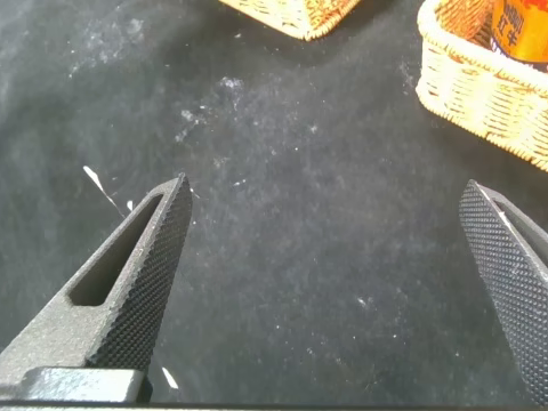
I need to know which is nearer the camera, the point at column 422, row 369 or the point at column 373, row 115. point at column 422, row 369
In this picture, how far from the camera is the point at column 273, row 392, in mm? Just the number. 225
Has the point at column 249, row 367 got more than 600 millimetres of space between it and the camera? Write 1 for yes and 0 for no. 0
